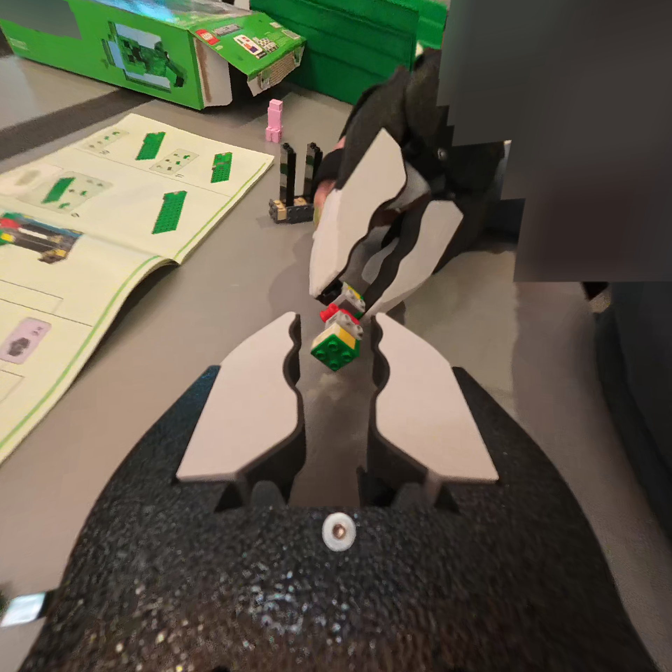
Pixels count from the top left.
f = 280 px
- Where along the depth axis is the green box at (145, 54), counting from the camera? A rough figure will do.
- 13 in.
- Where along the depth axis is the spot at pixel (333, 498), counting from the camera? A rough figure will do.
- 6 in.
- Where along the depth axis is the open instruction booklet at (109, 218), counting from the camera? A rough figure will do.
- 9 in.
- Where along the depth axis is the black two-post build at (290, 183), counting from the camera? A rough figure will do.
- 10 in.
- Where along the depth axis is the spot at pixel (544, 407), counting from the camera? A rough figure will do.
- 8 in.
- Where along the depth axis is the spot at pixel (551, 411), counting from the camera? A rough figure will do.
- 8 in.
